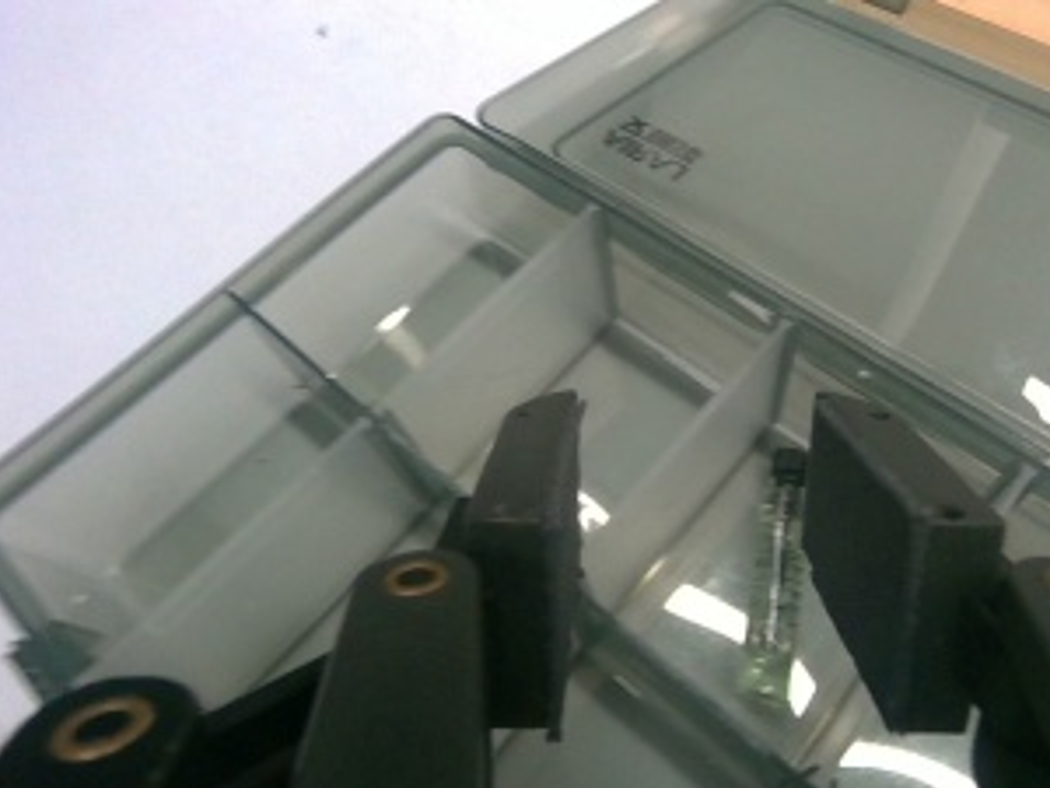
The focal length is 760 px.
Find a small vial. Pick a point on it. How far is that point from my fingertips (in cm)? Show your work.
Where the fingertips would meet: pixel (685, 464), depth ≈ 11.2 cm
Small vial: pixel (778, 565), depth ≈ 15.9 cm
Forward = object depth − fingertip depth = 15.9 − 11.2 = 4.7 cm
Right of the fingertips ≈ 2.3 cm
Down from the fingertips ≈ 2.4 cm
Distance = √(forward² + right² + down²) = √(4.7² + 2.3² + 2.4²) = 5.8 cm
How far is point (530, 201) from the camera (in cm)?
19.0
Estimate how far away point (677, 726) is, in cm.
14.7
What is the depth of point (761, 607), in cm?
15.7
